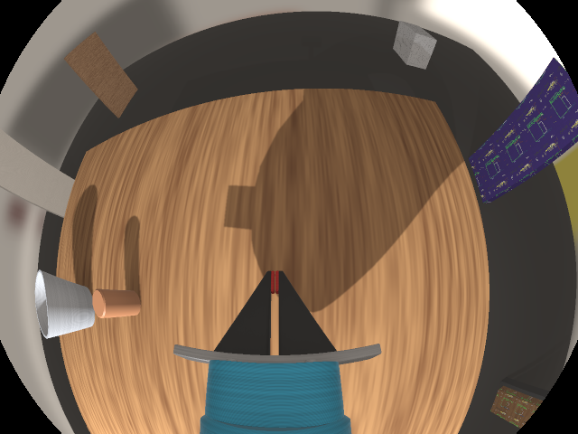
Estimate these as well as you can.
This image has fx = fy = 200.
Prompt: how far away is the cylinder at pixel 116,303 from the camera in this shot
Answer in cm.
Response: 11.8 cm.

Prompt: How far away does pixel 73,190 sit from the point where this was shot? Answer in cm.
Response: 23.0 cm.

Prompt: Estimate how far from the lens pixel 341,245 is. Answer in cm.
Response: 15.2 cm.

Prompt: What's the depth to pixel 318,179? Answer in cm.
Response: 17.2 cm.

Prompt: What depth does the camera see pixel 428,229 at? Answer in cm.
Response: 14.7 cm.

